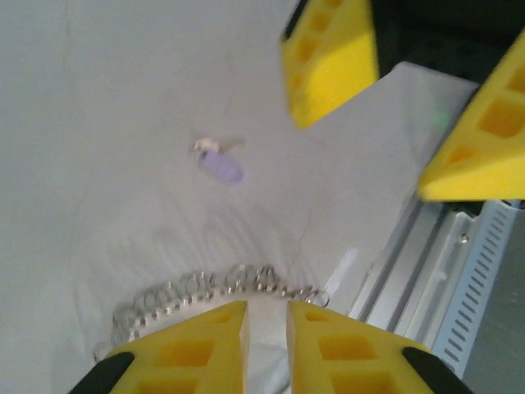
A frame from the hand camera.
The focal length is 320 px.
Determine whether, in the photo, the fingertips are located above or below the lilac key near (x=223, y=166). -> Below.
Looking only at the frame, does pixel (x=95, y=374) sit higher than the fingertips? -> No.
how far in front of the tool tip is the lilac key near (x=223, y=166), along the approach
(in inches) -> 9.1 inches.
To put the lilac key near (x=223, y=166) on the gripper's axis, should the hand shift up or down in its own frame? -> Down.
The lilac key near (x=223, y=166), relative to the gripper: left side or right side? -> Left.
